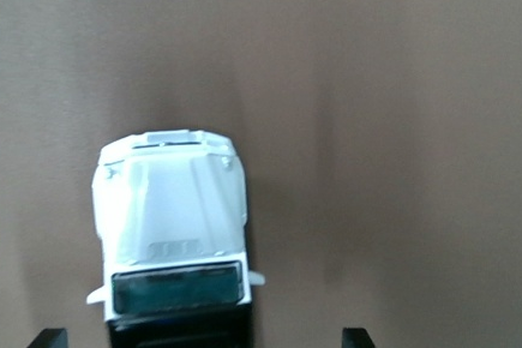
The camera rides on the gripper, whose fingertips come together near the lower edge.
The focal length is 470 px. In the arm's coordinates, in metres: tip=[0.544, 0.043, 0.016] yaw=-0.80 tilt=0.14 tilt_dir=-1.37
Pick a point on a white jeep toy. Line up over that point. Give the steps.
White jeep toy: at (178, 288)
Spot straight below the gripper: (206, 337)
Error right in the image: about -0.009 m
Error up in the image: about 0.027 m
Image right, in the arm's axes = (cos(yaw), sin(yaw)) = (cos(-0.80), sin(-0.80)) = (0.697, -0.717)
Image up, in the arm's axes = (-sin(yaw), cos(yaw)) = (0.717, 0.697)
Move = error right * image right + error up * image up = -0.009 * (0.697, -0.717) + 0.027 * (0.717, 0.697) = (0.013, 0.025) m
Target = tip + move = (0.544, 0.043) + (0.013, 0.025) = (0.557, 0.068) m
Length of the move = sqrt(0.013^2 + 0.025^2) = 0.028 m
Lined up before moving (within 0.02 m)? 0.028 >= 0.02, so no
